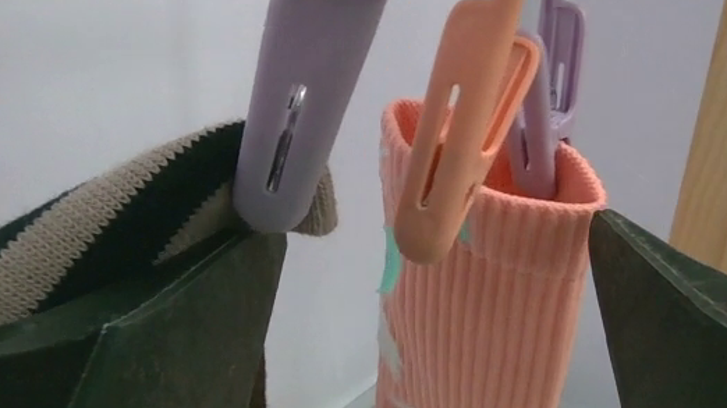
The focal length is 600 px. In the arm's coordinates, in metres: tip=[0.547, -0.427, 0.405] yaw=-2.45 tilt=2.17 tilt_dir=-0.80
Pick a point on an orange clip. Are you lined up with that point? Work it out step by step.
Orange clip: at (467, 138)
Spot straight below the gripper: (438, 219)
Offset right in the picture: about 0.003 m
Offset up in the picture: about -0.007 m, ignoring height (the point only appears above the landing spot because of the viewpoint)
Picture right, in the arm's axes = (cos(yaw), sin(yaw)) = (cos(-2.45), sin(-2.45)) = (-0.770, -0.638)
Picture up, in the arm's axes = (-sin(yaw), cos(yaw)) = (0.638, -0.770)
Move = offset right * picture right + offset up * picture up = 0.003 * (-0.770, -0.638) + (-0.007) * (0.638, -0.770) = (-0.007, 0.003) m
New position = tip + move = (0.547, -0.427) + (-0.007, 0.003) = (0.540, -0.424) m
Length of the move = sqrt((-0.007)^2 + 0.003^2) = 0.008 m
Lined up (within 0.02 m)? 0.008 < 0.02, so yes
